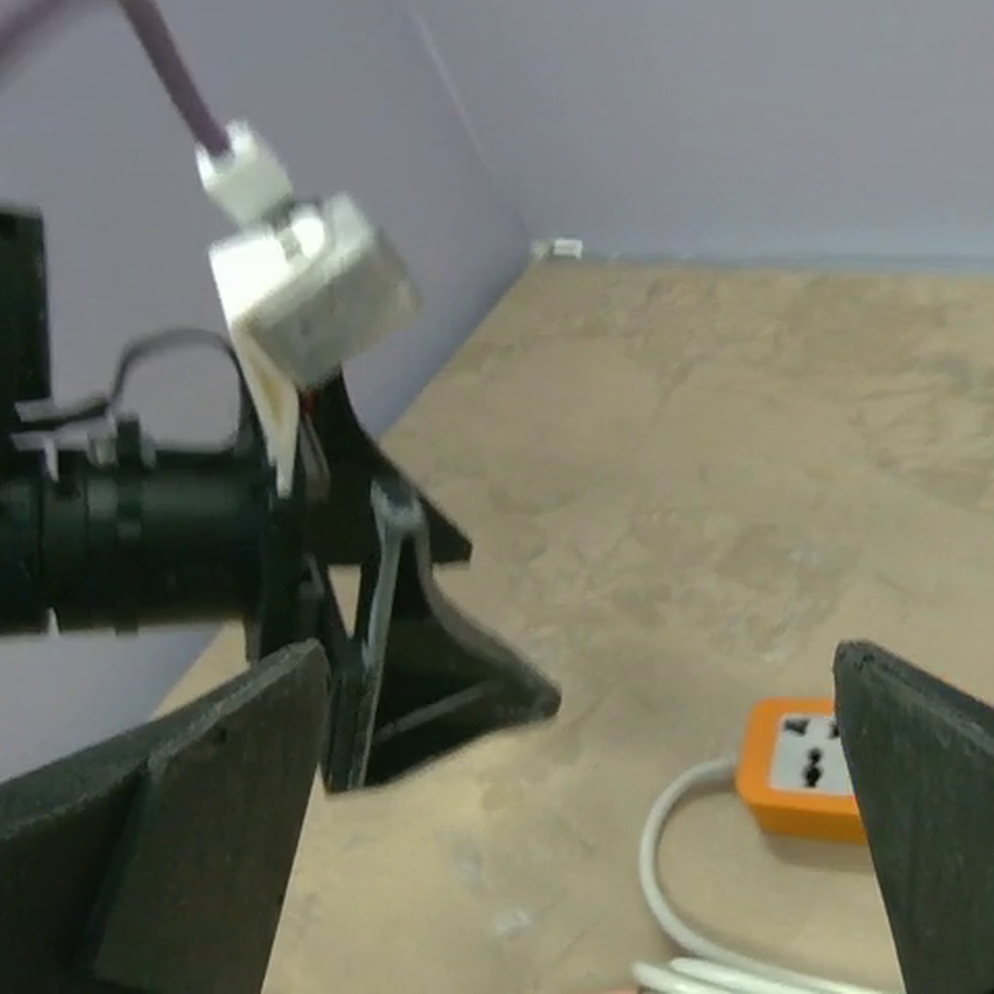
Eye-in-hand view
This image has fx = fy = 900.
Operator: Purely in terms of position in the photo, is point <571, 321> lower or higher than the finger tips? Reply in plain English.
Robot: Point <571, 321> is higher in the photo.
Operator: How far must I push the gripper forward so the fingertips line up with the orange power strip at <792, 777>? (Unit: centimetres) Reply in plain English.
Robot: In the gripper's forward direction, the gap from the tips to the orange power strip at <792, 777> measures 8.6 cm.
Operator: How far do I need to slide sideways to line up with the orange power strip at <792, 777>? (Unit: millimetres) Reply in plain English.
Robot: The horizontal offset in the image from the tool tip to the orange power strip at <792, 777> is 82 mm to the right.
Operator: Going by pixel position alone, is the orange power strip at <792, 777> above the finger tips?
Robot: No.
